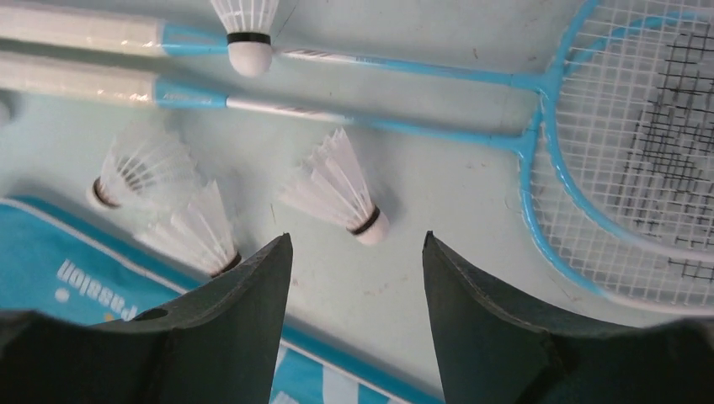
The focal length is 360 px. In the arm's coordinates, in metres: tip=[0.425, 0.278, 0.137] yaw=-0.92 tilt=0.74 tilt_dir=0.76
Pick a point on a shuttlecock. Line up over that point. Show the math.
Shuttlecock: pixel (338, 191)
Spot straight below the gripper: (371, 205)
Gap right in the image ≈ -0.020 m
Gap up in the image ≈ 0.012 m
Image right, in the arm's axes = (cos(yaw), sin(yaw)) = (cos(-0.92), sin(-0.92)) = (0.606, -0.796)
Image up, in the arm's axes = (-sin(yaw), cos(yaw)) = (0.796, 0.606)
Move = gap right × image right + gap up × image up = -0.020 × (0.606, -0.796) + 0.012 × (0.796, 0.606) = (-0.003, 0.023) m
New position = tip + move = (0.425, 0.278) + (-0.003, 0.023) = (0.422, 0.301) m
Length of the move = √((-0.003)² + 0.023²) = 0.023 m
Lined up to begin with (within 0.02 m)? 0.023 ≥ 0.02, so no
